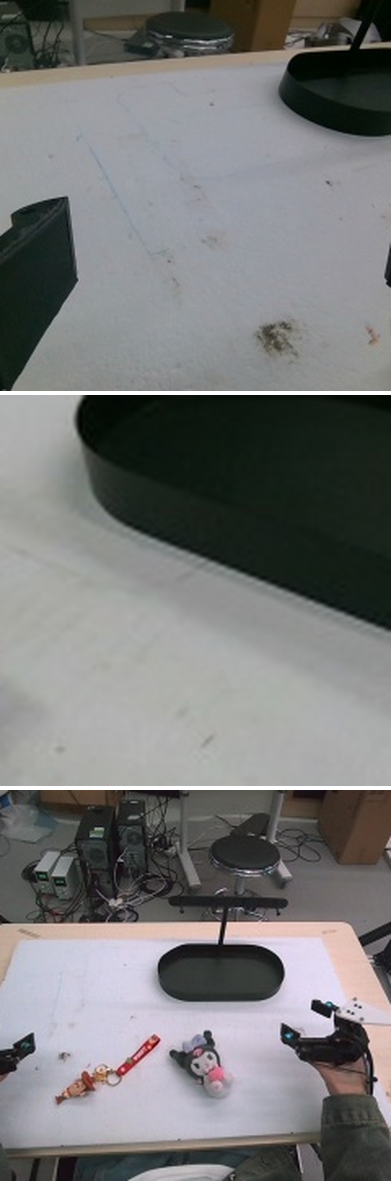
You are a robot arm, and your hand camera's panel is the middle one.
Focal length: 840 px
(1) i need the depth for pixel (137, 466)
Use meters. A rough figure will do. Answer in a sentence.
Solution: From the lens, pixel (137, 466) is about 0.38 m away.
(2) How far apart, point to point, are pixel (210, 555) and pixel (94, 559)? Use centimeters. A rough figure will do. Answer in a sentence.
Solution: Measured point to point, pixel (210, 555) and pixel (94, 559) are 5 cm apart.
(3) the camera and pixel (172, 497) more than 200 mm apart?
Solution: Yes
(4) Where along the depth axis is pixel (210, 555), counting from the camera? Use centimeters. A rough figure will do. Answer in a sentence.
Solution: Seen from the camera, pixel (210, 555) lies at a depth of 31 cm.
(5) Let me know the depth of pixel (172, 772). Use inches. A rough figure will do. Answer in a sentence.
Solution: Relative to the camera, pixel (172, 772) sits at a depth of 9 in.
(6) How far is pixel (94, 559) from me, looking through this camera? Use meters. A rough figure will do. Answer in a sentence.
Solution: Pixel (94, 559) lies at roughly 0.33 m from the camera.
